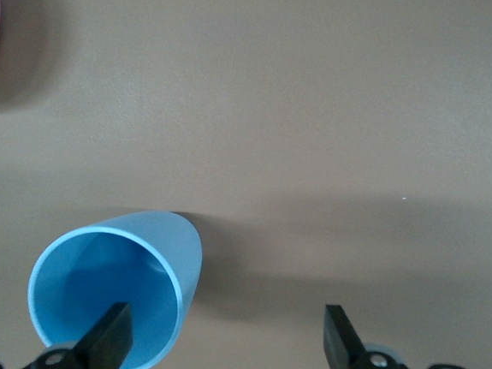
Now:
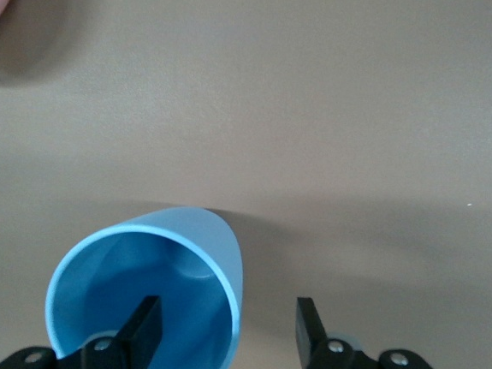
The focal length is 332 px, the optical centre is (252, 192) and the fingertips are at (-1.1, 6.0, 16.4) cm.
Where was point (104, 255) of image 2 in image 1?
[79, 252]
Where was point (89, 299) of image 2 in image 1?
[67, 289]
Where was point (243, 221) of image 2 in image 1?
[215, 222]
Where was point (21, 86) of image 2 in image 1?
[8, 112]
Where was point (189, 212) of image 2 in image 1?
[154, 215]
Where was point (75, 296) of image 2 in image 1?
[55, 287]
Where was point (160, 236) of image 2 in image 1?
[120, 236]
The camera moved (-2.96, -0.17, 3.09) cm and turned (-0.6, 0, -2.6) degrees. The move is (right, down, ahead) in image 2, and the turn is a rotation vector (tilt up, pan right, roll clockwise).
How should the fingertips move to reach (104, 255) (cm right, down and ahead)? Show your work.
In image 1: (79, 252)
Lens distortion: small
Corrected for the turn = (79, 252) rotated by (0.6, 0, 2.6) degrees = (77, 241)
Parallax in x = 77 − 104 = -27 px
Pixels from centre = 77 − 252 = -175 px
Depth = (focal length × move right − pixels from centre × move ahead) ÷ parallax = (332 × (-2.96) − (-175) × 3.09) ÷ (-27) = (-982.72 − (-540.75)) ÷ (-27) = -441.97 ÷ (-27) = 16.4 cm
Right of the camera = (x − centre x) × depth ÷ focal length = (104 − 252) × 16.4 ÷ 332 = -7.3 cm
Down from the camera = (y − centre y) × depth ÷ focal length = (255 − 192) × 16.4 ÷ 332 = 3.1 cm
From the fingertips = (right, down, depth) − fingertips = (-7.3, 3.1, 16.4) − (-1.1, 6.0, 16.4) = (-6.2, -2.9, 0.0) cm
Between the fingers? no
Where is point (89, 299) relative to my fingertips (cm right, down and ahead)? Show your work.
In image 1: (67, 289)
Lens distortion: small
Corrected for the turn = (67, 289) rotated by (0.6, 0, 2.6) degrees = (63, 277)
Parallax in x = 63 − 89 = -26 px
Pixels from centre = 63 − 252 = -189 px
Depth = (focal length × move right − pixels from centre × move ahead) ÷ parallax = (332 × (-2.96) − (-189) × 3.09) ÷ (-26) = (-982.72 − (-584.01)) ÷ (-26) = -398.71 ÷ (-26) = 15.3 cm
Right of the camera = (x − centre x) × depth ÷ focal length = (89 − 252) × 15.3 ÷ 332 = -7.5 cm
Down from the camera = (y − centre y) × depth ÷ focal length = (299 − 192) × 15.3 ÷ 332 = 4.9 cm
From the fingertips = (right, down, depth) − fingertips = (-7.5, 4.9, 15.3) − (-1.1, 6.0, 16.4) = (-6.4, -1.1, -1.1) cm
Between the fingers? no
